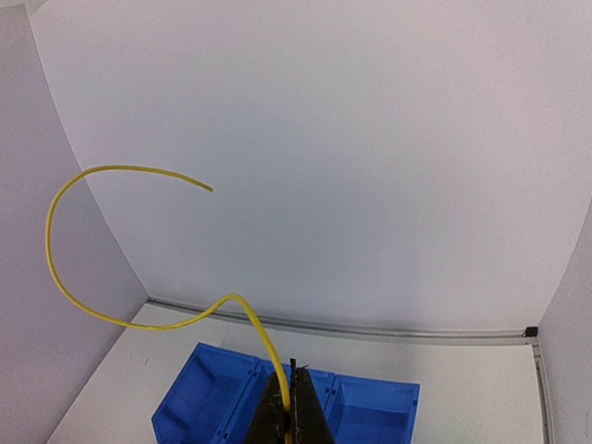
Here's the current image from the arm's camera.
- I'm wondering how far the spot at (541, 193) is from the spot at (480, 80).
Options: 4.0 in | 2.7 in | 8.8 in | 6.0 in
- 8.8 in
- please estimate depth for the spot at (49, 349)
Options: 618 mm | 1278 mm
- 618 mm
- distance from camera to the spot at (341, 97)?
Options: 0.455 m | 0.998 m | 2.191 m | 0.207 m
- 0.455 m
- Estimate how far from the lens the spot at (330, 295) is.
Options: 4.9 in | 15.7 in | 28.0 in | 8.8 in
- 28.0 in
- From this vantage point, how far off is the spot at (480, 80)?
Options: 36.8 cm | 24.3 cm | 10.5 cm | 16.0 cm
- 36.8 cm
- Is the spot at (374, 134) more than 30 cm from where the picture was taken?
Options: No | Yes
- Yes
